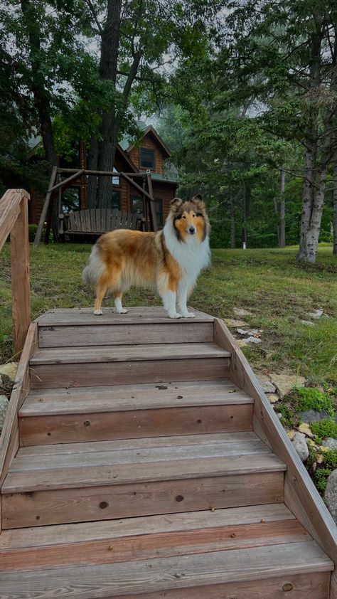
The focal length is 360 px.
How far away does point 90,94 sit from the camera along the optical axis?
859 centimetres

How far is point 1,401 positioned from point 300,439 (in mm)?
1984

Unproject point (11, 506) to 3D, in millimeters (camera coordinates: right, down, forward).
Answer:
(-735, 969, 1695)

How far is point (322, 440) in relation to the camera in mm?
2520

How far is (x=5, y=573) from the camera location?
56.9 inches

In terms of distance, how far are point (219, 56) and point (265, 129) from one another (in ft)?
7.80

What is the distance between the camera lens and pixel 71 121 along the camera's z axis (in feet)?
29.2

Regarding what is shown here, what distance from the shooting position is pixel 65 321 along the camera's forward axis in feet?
9.32

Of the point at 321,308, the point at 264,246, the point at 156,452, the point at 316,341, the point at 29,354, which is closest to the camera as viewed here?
the point at 156,452

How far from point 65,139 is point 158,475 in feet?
38.1

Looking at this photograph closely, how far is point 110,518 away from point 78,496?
19 centimetres

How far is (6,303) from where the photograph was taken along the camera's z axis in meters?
3.97

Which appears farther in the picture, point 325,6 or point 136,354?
point 325,6

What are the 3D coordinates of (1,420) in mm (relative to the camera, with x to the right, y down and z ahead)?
(-1032, 750, 2236)

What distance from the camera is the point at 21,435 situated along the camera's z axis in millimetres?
2059

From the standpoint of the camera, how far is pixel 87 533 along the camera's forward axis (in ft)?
5.39

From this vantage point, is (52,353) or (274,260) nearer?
(52,353)

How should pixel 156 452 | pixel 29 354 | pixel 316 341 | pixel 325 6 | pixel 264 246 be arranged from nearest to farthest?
pixel 156 452 → pixel 29 354 → pixel 316 341 → pixel 325 6 → pixel 264 246

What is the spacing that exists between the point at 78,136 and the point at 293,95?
5491 mm

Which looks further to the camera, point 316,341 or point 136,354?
point 316,341

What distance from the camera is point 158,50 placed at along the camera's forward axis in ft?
34.3

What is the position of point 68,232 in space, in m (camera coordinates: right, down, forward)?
(-2.06, -1.39, 7.47)

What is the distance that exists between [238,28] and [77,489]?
1004 cm
